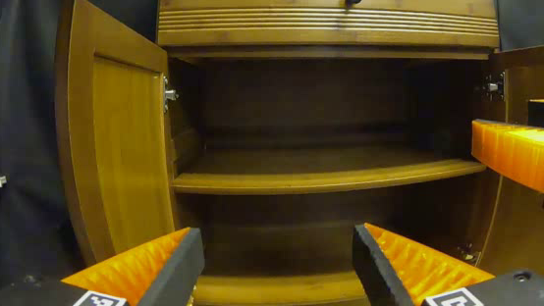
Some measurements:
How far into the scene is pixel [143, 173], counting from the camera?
Pixel [143, 173] has a depth from the camera of 31.4 centimeters.
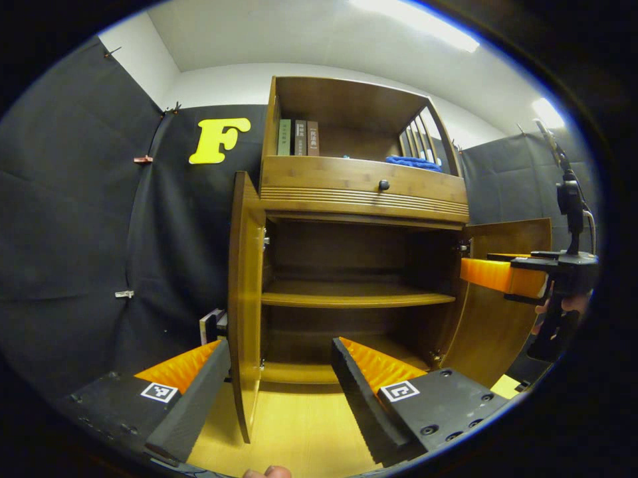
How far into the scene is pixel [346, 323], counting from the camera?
Pixel [346, 323] has a depth from the camera of 82.3 centimeters.
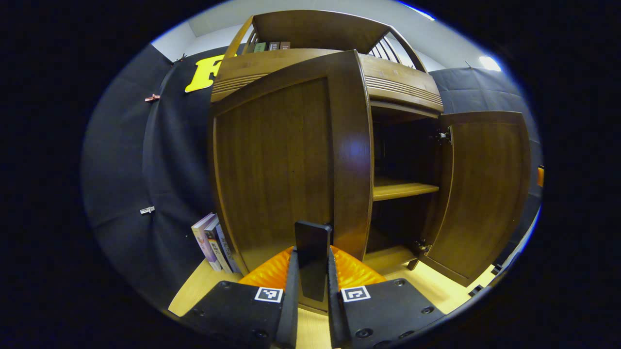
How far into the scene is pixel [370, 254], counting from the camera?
Pixel [370, 254] has a depth from the camera of 44.9 centimeters.
